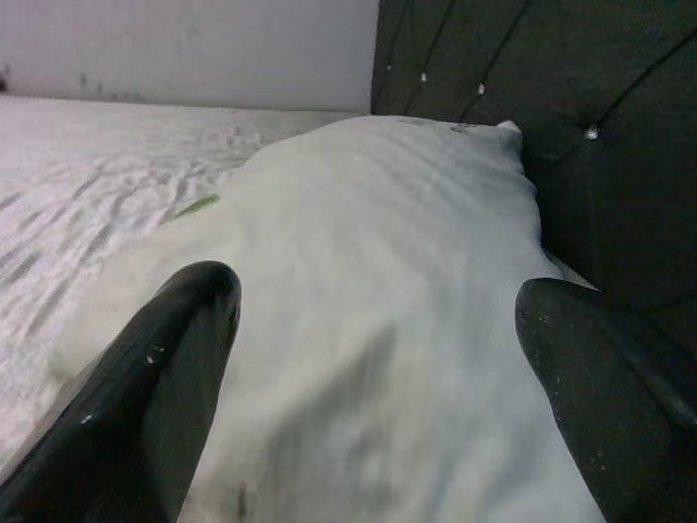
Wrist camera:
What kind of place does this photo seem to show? It seems to show the top of a bed with a pale sheet, next to a dark tufted headboard.
How much is the distance from point (367,503) to the pillow at (370,274) in millimeters? Leave out the unit. 113
What's the z-distance of point (317,160) from the camera in millimeters? Leave out the unit. 355
How far away from the viewer does point (367,503) sit in millimeters? Leave out the unit. 204
What depth would a depth sensor at the camera report for the pillow at (370,274) in millimeters? Leave out the unit. 244
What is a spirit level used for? A spirit level is used to check whether a surface is perfectly horizontal or vertical.
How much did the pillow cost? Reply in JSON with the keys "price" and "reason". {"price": null, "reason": "The photo can't show what the pillow cost."}
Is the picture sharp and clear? No, it looks rather soft and grainy, with some blur in the lower part.
